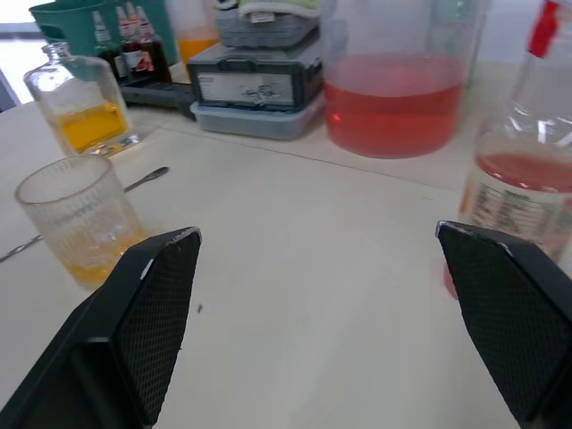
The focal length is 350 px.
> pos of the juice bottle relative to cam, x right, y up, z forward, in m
0.122, 0.015, 0.180
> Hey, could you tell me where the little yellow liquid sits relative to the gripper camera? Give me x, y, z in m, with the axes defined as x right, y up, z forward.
-0.260, 0.109, 0.452
